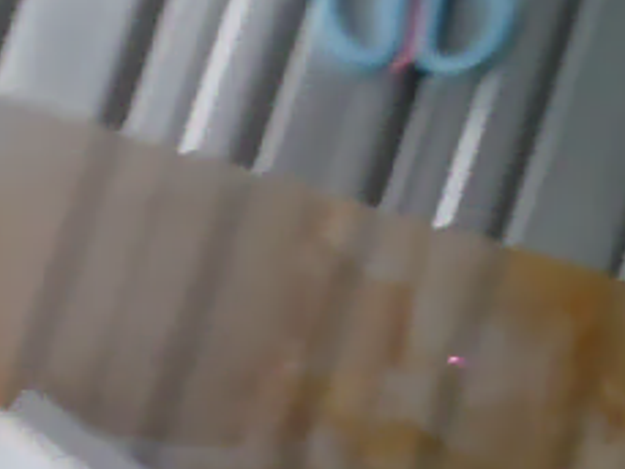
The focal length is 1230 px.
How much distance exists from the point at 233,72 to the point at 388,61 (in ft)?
0.151

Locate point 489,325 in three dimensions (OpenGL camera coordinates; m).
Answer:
(0.053, -0.028, -0.373)

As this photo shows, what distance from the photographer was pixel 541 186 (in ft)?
1.249

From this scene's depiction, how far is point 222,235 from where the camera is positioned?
0.359 m

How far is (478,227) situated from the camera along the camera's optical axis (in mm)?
376

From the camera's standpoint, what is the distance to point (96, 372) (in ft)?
1.139

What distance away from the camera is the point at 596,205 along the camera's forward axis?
1.257 feet

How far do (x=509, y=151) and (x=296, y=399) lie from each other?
3.90 inches

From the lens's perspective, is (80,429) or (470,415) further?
(470,415)

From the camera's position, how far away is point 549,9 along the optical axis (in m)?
0.386

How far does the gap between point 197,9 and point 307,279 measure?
8.5 centimetres

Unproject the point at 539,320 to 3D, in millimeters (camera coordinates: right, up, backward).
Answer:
(68, -26, -376)

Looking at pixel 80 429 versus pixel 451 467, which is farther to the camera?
pixel 451 467

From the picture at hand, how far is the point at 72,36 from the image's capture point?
357mm

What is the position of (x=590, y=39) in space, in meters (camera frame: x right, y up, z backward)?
(0.084, 0.059, -0.387)

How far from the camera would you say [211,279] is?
35.7cm

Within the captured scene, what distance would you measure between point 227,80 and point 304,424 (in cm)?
10.3

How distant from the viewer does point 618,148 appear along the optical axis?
0.386 meters

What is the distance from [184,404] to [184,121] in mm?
83

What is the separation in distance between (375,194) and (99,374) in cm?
9.8
